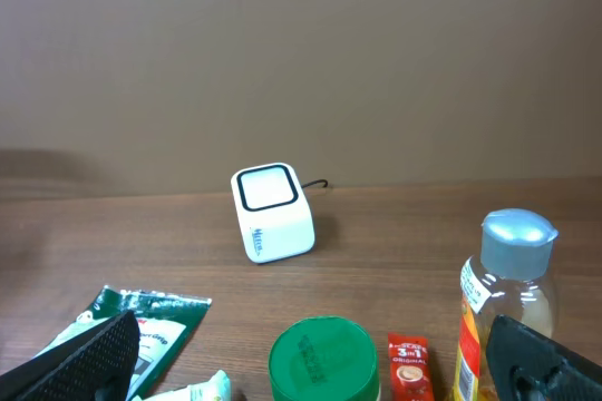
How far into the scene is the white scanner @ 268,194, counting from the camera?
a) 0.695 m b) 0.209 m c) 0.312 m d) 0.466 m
d
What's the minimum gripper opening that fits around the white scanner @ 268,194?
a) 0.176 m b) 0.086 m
b
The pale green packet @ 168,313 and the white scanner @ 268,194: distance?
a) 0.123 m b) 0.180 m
b
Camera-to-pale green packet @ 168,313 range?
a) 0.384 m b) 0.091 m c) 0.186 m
a
